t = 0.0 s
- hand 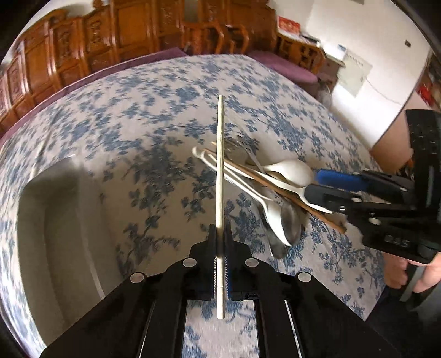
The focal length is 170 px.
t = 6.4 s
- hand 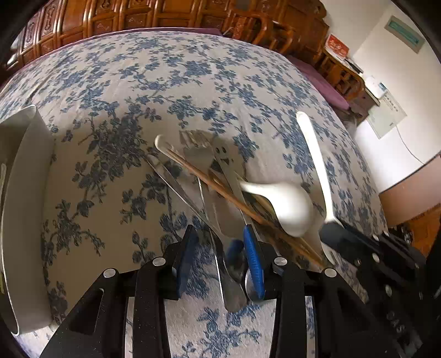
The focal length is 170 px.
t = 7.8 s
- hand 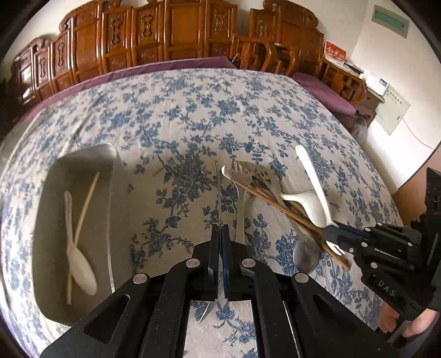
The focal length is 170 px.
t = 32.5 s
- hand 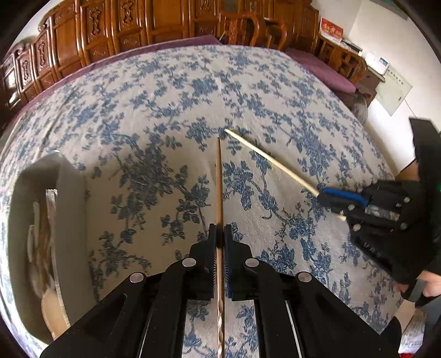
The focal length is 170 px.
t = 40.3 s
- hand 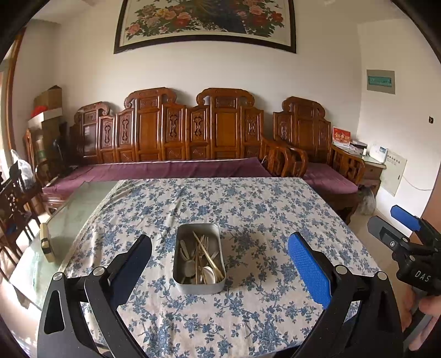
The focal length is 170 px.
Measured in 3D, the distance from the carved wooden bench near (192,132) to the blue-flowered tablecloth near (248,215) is 1.050 m.
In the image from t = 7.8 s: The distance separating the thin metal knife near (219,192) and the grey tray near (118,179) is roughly 0.124 m.
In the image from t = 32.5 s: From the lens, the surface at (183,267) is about 0.078 m away.
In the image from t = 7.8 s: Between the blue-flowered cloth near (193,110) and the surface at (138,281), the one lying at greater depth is the blue-flowered cloth near (193,110).
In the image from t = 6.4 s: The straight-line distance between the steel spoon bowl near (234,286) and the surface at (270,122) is 0.205 m.
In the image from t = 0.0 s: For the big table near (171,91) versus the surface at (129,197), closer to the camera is the surface at (129,197).
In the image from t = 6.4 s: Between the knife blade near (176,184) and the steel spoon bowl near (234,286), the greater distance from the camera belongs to the knife blade.
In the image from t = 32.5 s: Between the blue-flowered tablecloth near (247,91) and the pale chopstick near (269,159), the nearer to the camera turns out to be the pale chopstick.
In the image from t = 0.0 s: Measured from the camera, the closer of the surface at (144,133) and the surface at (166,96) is the surface at (144,133).
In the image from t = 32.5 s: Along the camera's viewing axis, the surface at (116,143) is 0.192 m out.
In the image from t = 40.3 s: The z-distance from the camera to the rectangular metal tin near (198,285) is 0.321 m.
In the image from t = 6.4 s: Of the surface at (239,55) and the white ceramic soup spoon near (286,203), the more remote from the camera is the surface at (239,55).
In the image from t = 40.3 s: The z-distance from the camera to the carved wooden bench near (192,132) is 1.425 m.
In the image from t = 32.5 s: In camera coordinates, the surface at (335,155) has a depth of 0.218 m.
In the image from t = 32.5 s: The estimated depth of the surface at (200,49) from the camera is 0.371 m.
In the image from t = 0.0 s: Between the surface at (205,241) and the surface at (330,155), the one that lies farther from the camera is the surface at (330,155).
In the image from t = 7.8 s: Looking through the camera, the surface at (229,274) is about 0.074 m away.
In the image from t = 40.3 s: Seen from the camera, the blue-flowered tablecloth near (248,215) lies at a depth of 0.630 m.
